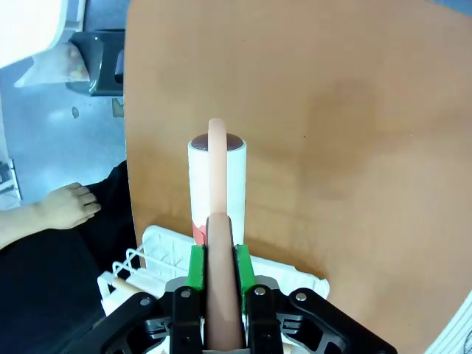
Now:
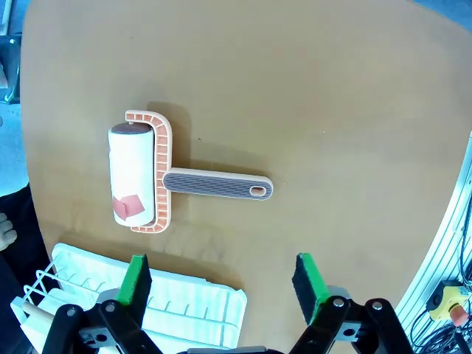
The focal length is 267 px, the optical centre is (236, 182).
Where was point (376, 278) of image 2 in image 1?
[447, 278]
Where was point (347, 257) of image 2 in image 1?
[425, 254]
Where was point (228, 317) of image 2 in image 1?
hidden
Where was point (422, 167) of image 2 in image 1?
out of view
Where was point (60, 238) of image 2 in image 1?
[153, 221]
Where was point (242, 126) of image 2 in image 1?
[343, 126]
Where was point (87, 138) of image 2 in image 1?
[193, 129]
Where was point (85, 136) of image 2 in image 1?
[191, 128]
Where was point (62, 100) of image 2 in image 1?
[168, 93]
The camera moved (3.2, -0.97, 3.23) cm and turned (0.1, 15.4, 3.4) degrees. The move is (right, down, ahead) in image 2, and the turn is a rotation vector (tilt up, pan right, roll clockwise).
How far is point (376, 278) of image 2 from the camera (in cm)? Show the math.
Match in image 1: (447, 278)
Lens distortion: too large to triangulate
Depth ~ 31.9 cm
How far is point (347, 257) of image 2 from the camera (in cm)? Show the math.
Match in image 1: (425, 254)
Lens distortion: too large to triangulate
Depth ~ 31.0 cm
